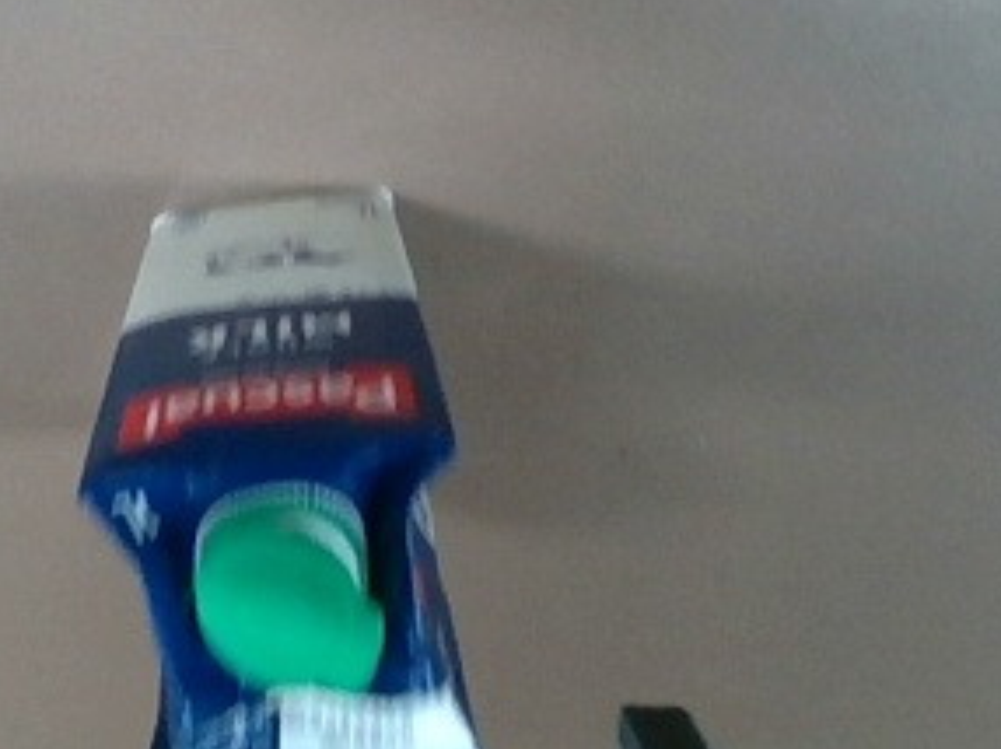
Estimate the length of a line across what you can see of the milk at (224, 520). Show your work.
Physical size ~ 5.6 cm
Edges: (115, 534), (424, 495)
Apparent size = sqrt((424 - 115)**2 + (534 - 495)**2) = 311 px
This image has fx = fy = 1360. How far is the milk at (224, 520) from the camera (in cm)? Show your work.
Depth = focal length * physical size / apparent size = 1360 * 5.6 / 311 = 24.5 cm
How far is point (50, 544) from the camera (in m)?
0.453
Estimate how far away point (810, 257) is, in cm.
43.3
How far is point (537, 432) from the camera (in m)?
0.447
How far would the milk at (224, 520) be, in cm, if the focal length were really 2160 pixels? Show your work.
Depth = focal length * physical size / apparent size = 2160 * 5.6 / 311 = 38.9 cm
